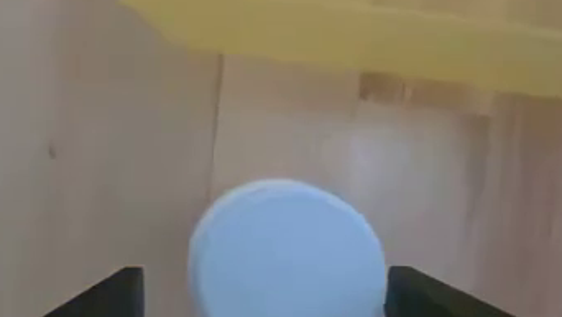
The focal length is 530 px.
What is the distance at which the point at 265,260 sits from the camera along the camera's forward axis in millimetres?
98

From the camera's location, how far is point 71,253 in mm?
158

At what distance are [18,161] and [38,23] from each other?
0.043 metres

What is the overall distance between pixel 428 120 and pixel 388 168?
0.065 ft

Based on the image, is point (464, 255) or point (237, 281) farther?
point (464, 255)

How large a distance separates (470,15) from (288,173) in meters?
0.077

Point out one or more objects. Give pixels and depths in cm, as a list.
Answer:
- bottle (286,278): 9.8 cm

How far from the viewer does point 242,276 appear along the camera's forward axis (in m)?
0.097

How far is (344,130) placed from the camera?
0.173 meters

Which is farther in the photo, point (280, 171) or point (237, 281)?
point (280, 171)

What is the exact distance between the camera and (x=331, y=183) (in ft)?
0.562

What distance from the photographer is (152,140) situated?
0.538 ft

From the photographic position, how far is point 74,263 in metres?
0.158

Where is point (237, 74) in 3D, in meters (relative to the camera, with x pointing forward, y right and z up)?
(0.170, -0.014, 0.026)

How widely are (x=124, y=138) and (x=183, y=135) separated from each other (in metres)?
0.018

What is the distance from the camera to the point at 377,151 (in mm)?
174

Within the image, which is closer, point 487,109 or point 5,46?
point 5,46

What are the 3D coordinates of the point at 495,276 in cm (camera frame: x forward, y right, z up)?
(17.7, 6.8, -3.8)
